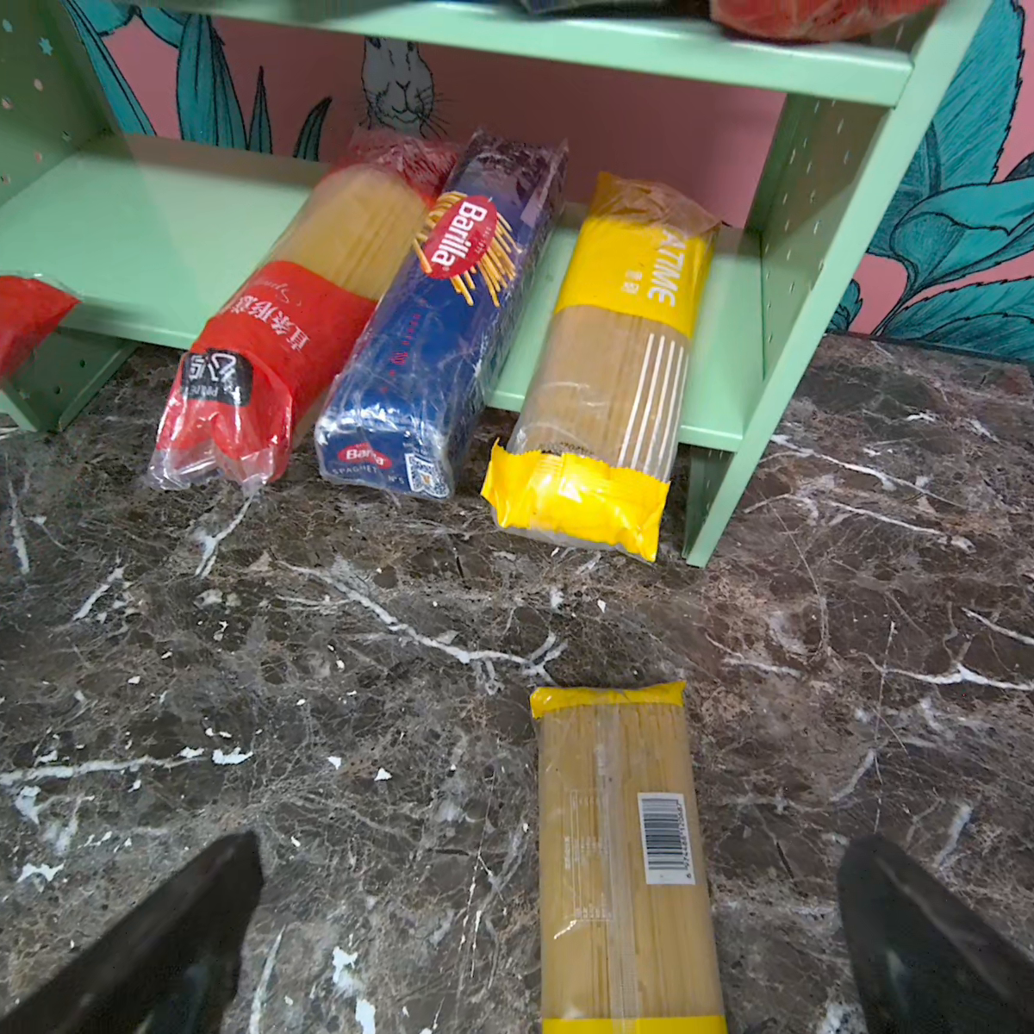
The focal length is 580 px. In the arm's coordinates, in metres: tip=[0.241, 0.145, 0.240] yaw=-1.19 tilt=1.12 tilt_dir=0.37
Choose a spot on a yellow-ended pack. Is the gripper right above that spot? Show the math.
Yellow-ended pack: pixel (621, 851)
Where the gripper would land: (531, 961)
Gap right in the image ≈ 0.043 m
Gap up in the image ≈ 0.039 m
Image right, in the arm's axes = (cos(yaw), sin(yaw)) = (cos(-1.19), sin(-1.19)) = (0.372, -0.928)
Image up, in the arm's axes = (-sin(yaw), cos(yaw)) = (0.928, 0.372)
Move = gap right * image right + gap up * image up = 0.043 * (0.372, -0.928) + 0.039 * (0.928, 0.372) = (0.052, -0.025) m
Goal = tip + move = (0.241, 0.145) + (0.052, -0.025) = (0.293, 0.120) m
Length of the move = sqrt(0.052^2 + (-0.025)^2) = 0.058 m
Lined up (within 0.02 m)? 0.058 >= 0.02, so no
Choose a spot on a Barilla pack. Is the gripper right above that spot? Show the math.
Barilla pack: pixel (434, 358)
Where the gripper would land: (531, 961)
Gap right in the image ≈ -0.045 m
Gap up in the image ≈ 0.195 m
Image right, in the arm's axes = (cos(yaw), sin(yaw)) = (cos(-1.19), sin(-1.19)) = (0.372, -0.928)
Image up, in the arm's axes = (-sin(yaw), cos(yaw)) = (0.928, 0.372)
Move = gap right * image right + gap up * image up = -0.045 * (0.372, -0.928) + 0.195 * (0.928, 0.372) = (0.164, 0.114) m
Goal = tip + move = (0.241, 0.145) + (0.164, 0.114) = (0.405, 0.259) m
Length of the move = sqrt(0.164^2 + 0.114^2) = 0.200 m
Lined up (within 0.02 m)? 0.200 >= 0.02, so no
